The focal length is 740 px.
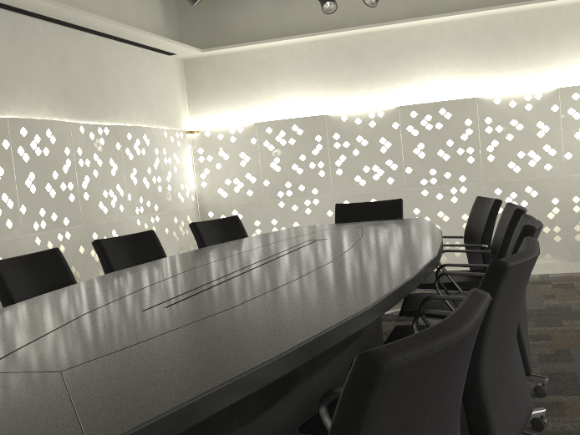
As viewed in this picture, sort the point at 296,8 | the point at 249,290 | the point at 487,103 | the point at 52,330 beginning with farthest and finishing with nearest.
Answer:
the point at 296,8
the point at 487,103
the point at 249,290
the point at 52,330

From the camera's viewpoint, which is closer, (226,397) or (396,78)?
(226,397)

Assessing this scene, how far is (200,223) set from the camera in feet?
13.1

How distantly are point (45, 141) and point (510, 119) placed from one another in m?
3.34

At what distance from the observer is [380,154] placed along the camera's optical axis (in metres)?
5.90

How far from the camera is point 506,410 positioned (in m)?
1.58

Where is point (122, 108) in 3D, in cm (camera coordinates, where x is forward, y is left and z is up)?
(541, 121, 79)

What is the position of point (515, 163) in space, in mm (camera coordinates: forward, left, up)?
(5599, -1705, 411)

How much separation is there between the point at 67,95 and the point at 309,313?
11.8 ft

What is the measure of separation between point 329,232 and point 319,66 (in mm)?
2794

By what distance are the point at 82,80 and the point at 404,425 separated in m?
4.45

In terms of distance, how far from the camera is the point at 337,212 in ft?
14.8

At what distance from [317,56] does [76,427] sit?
542 cm

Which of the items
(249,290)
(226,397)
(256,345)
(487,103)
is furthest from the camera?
(487,103)

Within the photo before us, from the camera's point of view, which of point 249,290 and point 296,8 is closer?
point 249,290

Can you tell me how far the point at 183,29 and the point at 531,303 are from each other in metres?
3.72

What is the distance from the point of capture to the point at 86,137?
484 centimetres

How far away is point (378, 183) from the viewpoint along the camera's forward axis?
19.4 feet

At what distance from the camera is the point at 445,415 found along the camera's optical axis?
3.39 ft

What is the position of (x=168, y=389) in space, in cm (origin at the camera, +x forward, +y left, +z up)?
(112, 18, -26)

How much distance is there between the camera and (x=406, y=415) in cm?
91

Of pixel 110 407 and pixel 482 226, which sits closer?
pixel 110 407

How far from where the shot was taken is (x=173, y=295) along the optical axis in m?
2.06
